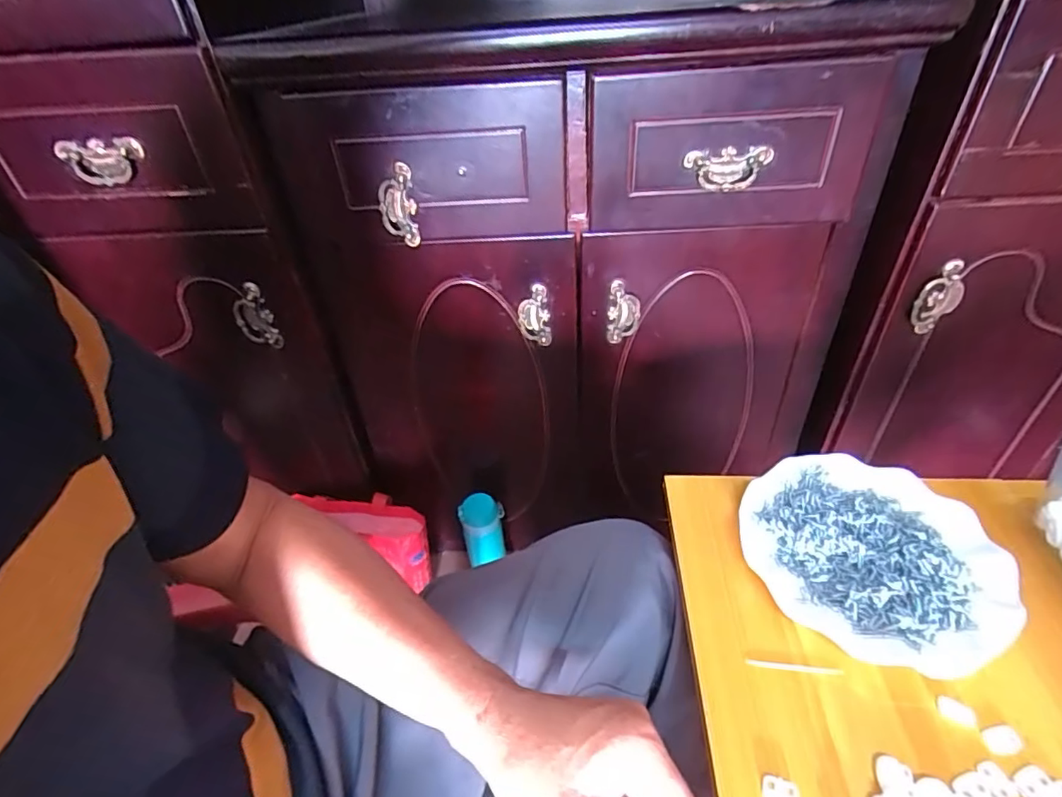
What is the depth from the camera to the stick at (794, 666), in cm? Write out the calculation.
Edge pixels: (745, 662), (843, 673)
Real size parallel to the image plane ≈ 6.7 cm
Size in the image = √((843 − 745)² + (673 − 662)²) = 99 px
Focal length ≈ 540 px
Depth = focal length × real size ÷ size in the image = 540 × 6.7 ÷ 99 = 36.5 cm
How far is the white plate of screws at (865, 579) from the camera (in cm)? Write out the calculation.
Edge pixels: (747, 485), (1013, 643)
Real size parallel to the image plane ≈ 24.3 cm
Size in the image = √((1013 − 747)² + (643 − 485)²) = 309 px
Depth = focal length × real size ÷ size in the image = 540 × 24.3 ÷ 309 = 42.5 cm
